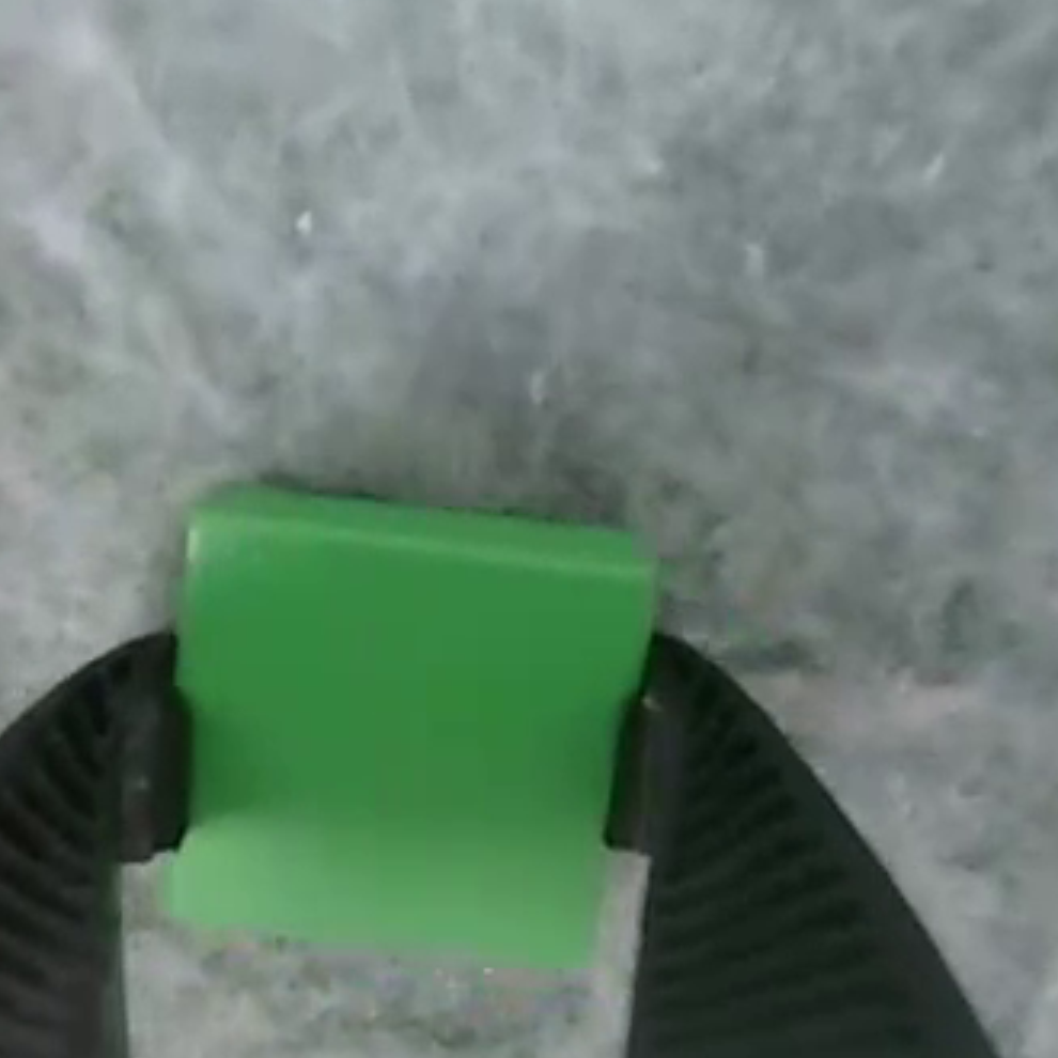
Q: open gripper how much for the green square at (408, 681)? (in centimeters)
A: ~3.1 centimeters
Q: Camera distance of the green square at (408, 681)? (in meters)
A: ~0.106 meters
